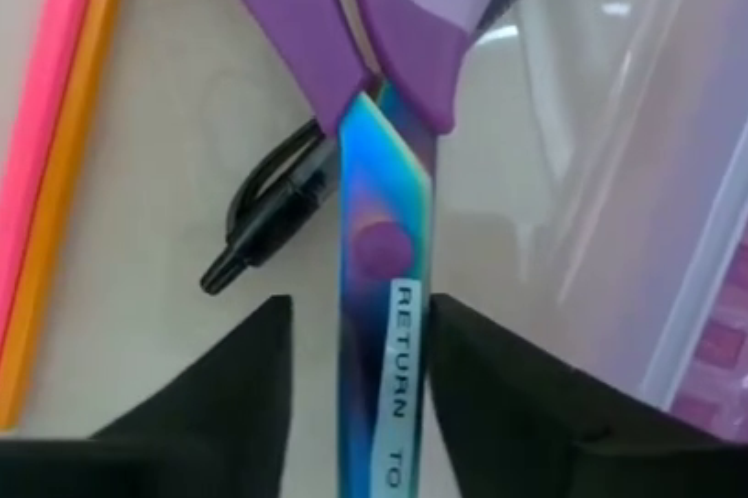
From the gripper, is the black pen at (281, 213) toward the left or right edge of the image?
left
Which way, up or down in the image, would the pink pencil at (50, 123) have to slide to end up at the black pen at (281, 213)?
down
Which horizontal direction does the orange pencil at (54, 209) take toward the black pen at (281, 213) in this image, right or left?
right
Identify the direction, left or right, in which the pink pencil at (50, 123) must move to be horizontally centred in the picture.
right
